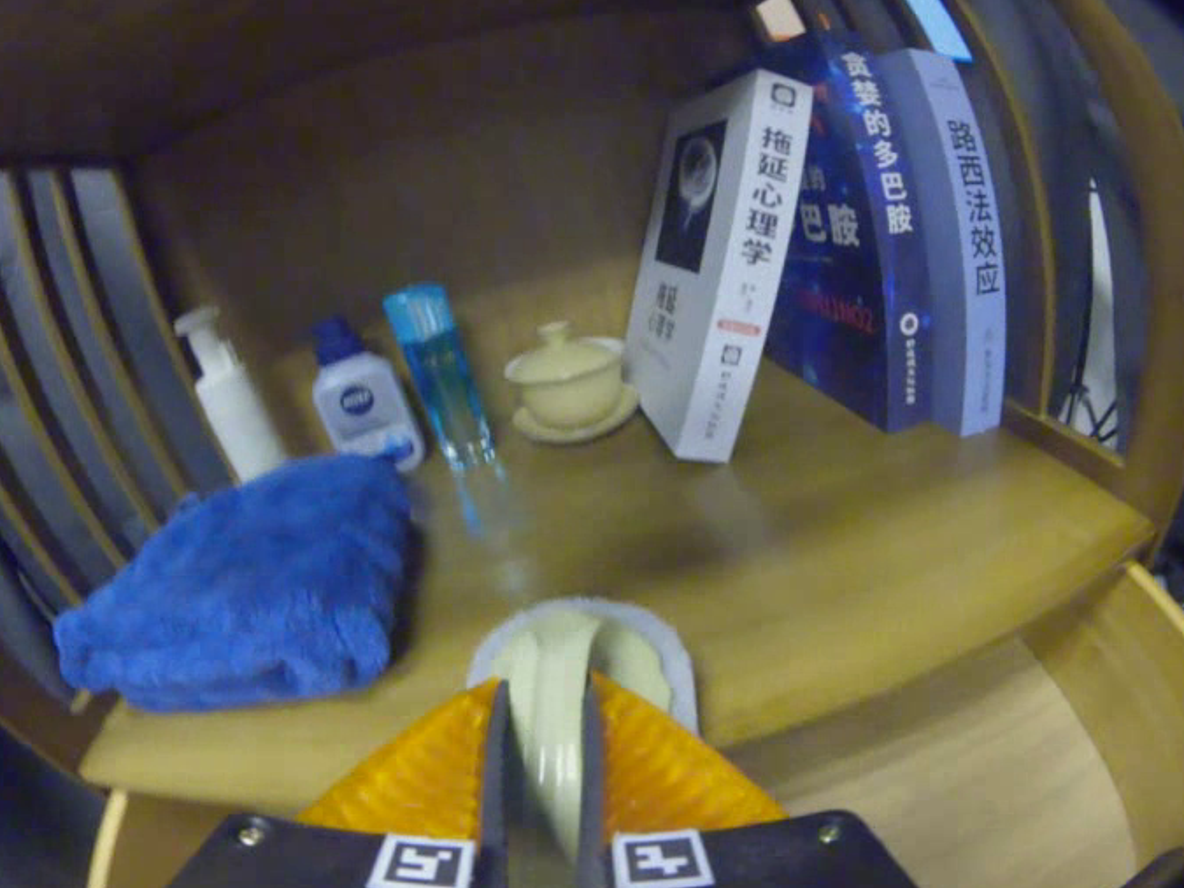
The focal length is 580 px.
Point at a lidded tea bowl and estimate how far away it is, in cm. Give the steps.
Position in the image: (569, 383)
Opposite edges: (511, 391), (624, 375)
Size in pixels = √((624 − 511)² + (391 − 375)²) = 114 px
Actual size ≈ 7.3 cm
Depth = focal length × actual size / size in pixels = 580 × 7.3 / 114 = 37.1 cm
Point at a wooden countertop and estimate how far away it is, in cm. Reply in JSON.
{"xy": [853, 555], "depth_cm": 22.3}
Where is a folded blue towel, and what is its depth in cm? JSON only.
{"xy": [248, 608], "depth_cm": 19.3}
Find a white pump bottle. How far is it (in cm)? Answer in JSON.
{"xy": [232, 397], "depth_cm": 36.1}
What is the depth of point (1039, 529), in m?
0.192
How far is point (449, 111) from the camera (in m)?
0.348
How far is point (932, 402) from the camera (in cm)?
28.6
